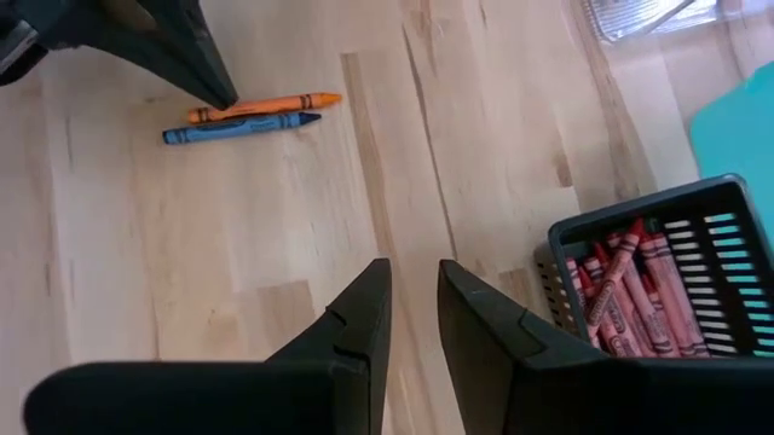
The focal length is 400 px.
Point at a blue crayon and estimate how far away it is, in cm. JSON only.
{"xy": [259, 125], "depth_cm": 23.4}
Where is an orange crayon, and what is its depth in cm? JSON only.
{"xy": [305, 102], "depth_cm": 23.7}
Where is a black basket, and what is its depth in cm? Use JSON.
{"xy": [703, 210], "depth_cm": 21.9}
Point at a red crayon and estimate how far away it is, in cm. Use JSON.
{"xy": [662, 245], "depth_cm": 23.9}
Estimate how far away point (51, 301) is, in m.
0.216
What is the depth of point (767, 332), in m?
0.203
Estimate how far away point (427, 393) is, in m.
0.226
